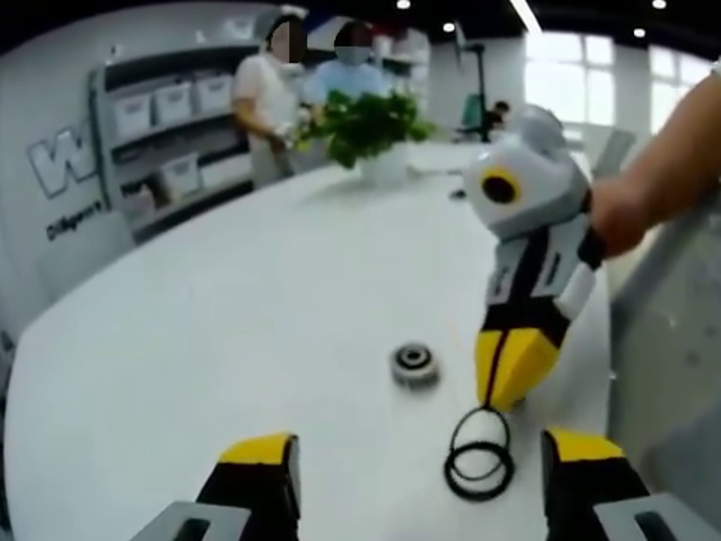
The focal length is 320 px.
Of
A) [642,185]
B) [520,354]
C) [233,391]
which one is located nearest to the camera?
[520,354]

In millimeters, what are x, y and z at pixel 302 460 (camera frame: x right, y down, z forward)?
(-48, 137, 202)

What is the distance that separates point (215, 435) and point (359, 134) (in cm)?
80.3

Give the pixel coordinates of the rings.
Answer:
(480, 496)

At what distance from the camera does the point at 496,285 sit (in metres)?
0.20

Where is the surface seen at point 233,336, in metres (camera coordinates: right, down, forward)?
(-0.156, 0.076, 0.358)

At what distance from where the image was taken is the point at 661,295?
22.5 cm

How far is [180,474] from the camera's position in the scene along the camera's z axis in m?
0.19

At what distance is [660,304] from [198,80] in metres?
3.02

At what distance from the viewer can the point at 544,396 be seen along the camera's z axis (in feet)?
0.68

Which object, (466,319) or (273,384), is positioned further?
(466,319)

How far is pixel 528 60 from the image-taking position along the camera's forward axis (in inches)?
149.88

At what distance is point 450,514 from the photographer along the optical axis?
0.15 meters

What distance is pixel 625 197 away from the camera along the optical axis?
17.2cm

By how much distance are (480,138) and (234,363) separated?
86.71 inches

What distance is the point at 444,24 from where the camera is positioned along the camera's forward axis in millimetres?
4196

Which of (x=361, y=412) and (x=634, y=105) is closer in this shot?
(x=361, y=412)

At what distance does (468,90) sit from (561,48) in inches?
69.92
